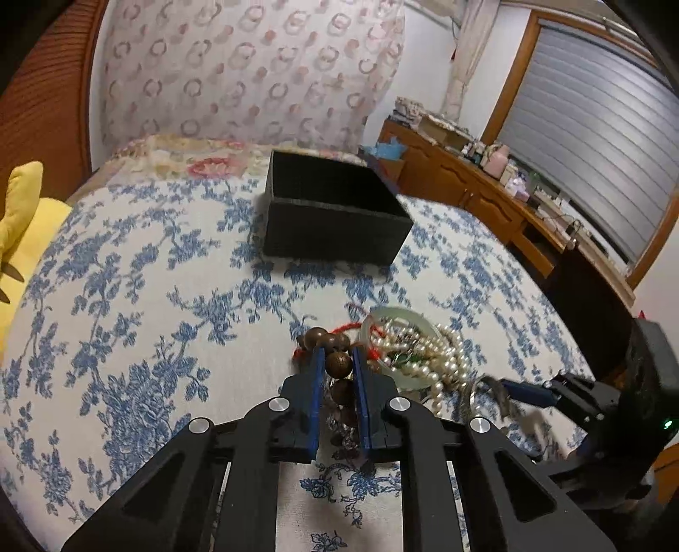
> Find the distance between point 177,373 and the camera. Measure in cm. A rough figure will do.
13 cm
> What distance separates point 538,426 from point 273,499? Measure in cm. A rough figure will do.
25 cm
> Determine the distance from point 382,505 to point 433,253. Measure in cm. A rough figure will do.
28 cm
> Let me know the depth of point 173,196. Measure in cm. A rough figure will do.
25 cm
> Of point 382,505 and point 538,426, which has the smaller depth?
point 382,505
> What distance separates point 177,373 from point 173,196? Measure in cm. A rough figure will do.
22 cm
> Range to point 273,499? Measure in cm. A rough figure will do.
5 cm
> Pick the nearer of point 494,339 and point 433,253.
point 494,339
